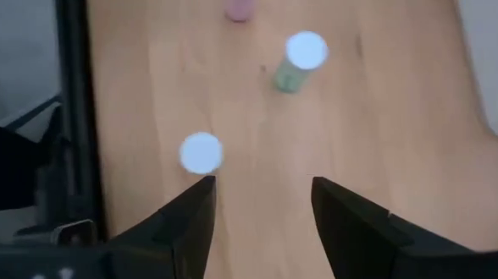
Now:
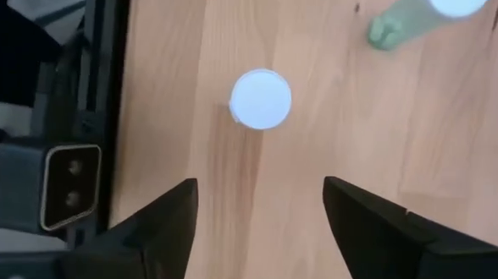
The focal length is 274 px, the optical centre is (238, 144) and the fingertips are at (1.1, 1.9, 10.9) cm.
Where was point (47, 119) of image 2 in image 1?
[49, 209]
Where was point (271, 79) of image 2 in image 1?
[205, 137]
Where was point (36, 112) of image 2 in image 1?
[40, 206]
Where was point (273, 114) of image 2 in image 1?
[213, 160]
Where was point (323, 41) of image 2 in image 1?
[246, 97]
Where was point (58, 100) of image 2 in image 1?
[53, 192]
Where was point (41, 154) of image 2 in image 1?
[49, 235]
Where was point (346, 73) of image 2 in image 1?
[269, 115]
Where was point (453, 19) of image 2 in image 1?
[312, 69]
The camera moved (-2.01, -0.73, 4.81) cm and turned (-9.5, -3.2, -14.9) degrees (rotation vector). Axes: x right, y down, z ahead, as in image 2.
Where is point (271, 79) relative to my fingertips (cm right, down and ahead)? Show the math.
In image 1: (205, 137)
Lens distortion: small
With the camera's turn undone = (205, 137) rotated by (9.5, 3.2, 14.9) degrees = (229, 85)
Disparity in x = 229 - 271 = -42 px
Pixels from centre = 229 - 238 = -9 px
Depth = (focal length * move right - pixels from centre * move ahead) / disparity = (274 * (-2.01) - (-9) * 4.81) / (-42) = (-550.74 - (-43.29)) / (-42) = -507.45 / (-42) = 12.1 cm
Right of the camera = (x - centre x) * depth / focal length = (271 - 238) * 12.1 / 274 = 1.5 cm
Down from the camera = (y - centre y) * depth / focal length = (79 - 144) * 12.1 / 274 = -2.9 cm
Offset = (right, down, depth) - fingertips = (1.5, -2.9, 12.1) - (1.1, 1.9, 10.9) = (0.4, -4.8, 1.2) cm
Between the fingers? no
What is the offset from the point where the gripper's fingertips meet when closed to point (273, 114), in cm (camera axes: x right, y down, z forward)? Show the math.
In image 1: (213, 160)
Lens distortion: small
With the camera's turn undone = (213, 160) rotated by (9.5, 3.2, 14.9) degrees = (231, 110)
Disparity in x = 231 - 273 = -42 px
Pixels from centre = 231 - 238 = -7 px
Depth = (focal length * move right - pixels from centre * move ahead) / disparity = (274 * (-2.01) - (-7) * 4.81) / (-42) = (-550.74 - (-33.67)) / (-42) = -517.07 / (-42) = 12.3 cm
Right of the camera = (x - centre x) * depth / focal length = (273 - 238) * 12.3 / 274 = 1.6 cm
Down from the camera = (y - centre y) * depth / focal length = (114 - 144) * 12.3 / 274 = -1.3 cm
Offset = (right, down, depth) - fingertips = (1.6, -1.3, 12.3) - (1.1, 1.9, 10.9) = (0.5, -3.2, 1.4) cm
Between the fingers? no
